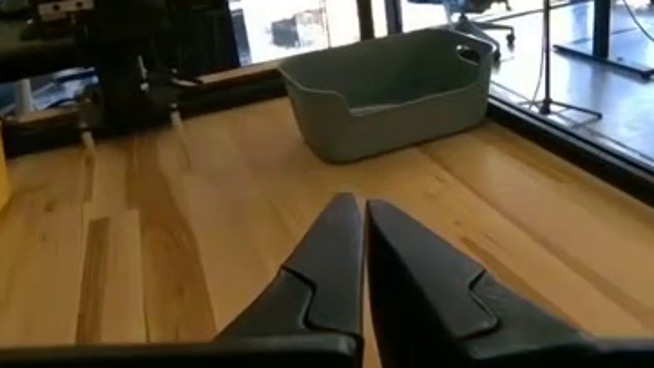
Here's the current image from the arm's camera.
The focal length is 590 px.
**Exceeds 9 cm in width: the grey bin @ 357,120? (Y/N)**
Y

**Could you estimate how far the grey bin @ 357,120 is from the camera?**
0.541 m

